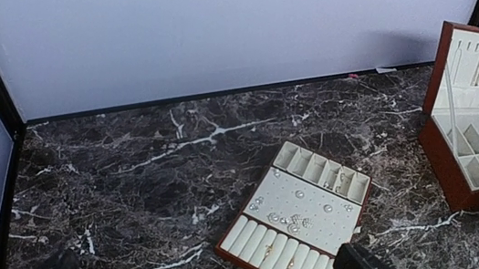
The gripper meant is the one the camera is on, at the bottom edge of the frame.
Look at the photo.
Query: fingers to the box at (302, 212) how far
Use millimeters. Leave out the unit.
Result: 335
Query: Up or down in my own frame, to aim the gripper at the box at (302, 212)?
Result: down
